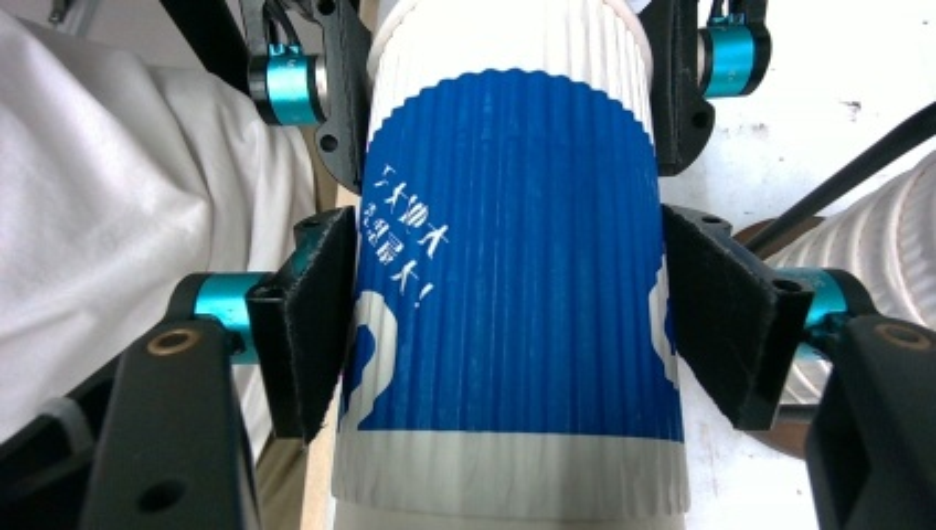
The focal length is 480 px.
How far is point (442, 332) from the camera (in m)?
0.07
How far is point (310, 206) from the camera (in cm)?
33.9
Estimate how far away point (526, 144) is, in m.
0.07
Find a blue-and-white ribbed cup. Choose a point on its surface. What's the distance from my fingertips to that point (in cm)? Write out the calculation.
Where the fingertips would meet: pixel (506, 292), depth ≈ 11.2 cm
Blue-and-white ribbed cup: pixel (511, 425), depth ≈ 6.1 cm
Ahead = object depth - fingertip depth = 6.1 - 11.2 = -5.1 cm
Right of the fingertips ≈ -0.3 cm
Down from the fingertips ≈ 1.4 cm
Total distance = √(ahead² + right² + down²) = √((-5.1)² + (-0.3)² + 1.4²) = 5.3 cm
